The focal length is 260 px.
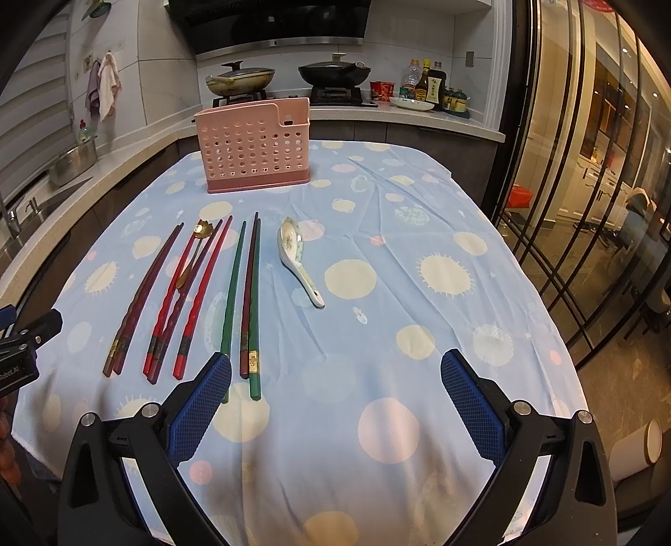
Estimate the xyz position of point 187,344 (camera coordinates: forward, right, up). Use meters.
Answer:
(0.195, -0.129, -0.053)

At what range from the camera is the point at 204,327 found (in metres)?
0.211

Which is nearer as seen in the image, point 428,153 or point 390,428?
point 390,428

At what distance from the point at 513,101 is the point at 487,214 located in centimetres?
58.9

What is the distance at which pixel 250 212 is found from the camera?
34.8 centimetres

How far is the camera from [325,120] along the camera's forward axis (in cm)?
78.6

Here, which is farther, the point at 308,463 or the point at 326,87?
the point at 326,87

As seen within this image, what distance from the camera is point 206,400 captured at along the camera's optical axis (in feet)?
0.278

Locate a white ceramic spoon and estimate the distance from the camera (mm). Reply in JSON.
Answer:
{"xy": [296, 263], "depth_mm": 263}

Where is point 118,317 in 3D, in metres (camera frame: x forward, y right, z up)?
(0.209, -0.240, -0.038)

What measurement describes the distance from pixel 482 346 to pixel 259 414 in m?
0.195

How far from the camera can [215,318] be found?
219mm

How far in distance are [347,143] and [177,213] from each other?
42.9 cm

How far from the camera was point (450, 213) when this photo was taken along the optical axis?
369 mm

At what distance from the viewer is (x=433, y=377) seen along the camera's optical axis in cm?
18.5

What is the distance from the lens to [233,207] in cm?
35.8

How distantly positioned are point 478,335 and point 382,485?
6.15 inches

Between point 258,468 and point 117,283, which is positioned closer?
point 258,468
